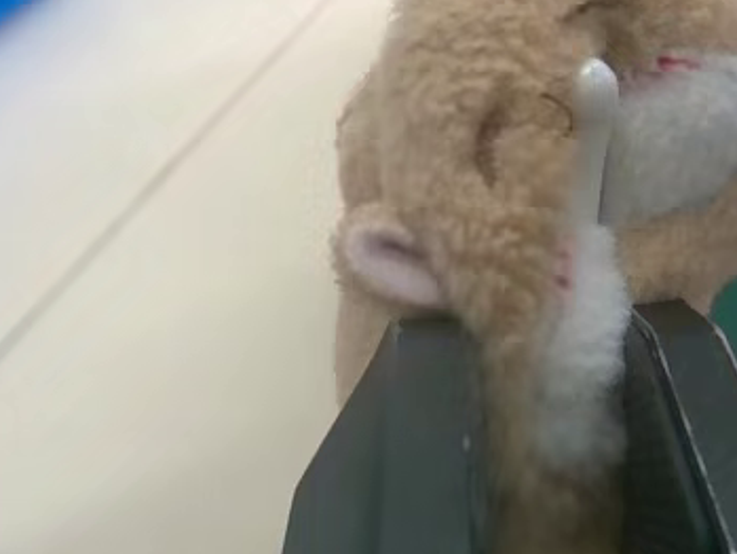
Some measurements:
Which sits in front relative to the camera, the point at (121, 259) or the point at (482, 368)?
the point at (482, 368)

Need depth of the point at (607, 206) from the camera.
0.083 metres

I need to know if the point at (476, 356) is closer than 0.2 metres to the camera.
yes

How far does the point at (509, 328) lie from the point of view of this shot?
0.075 metres

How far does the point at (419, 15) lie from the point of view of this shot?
0.086 metres

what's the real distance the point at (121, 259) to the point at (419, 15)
0.241 metres

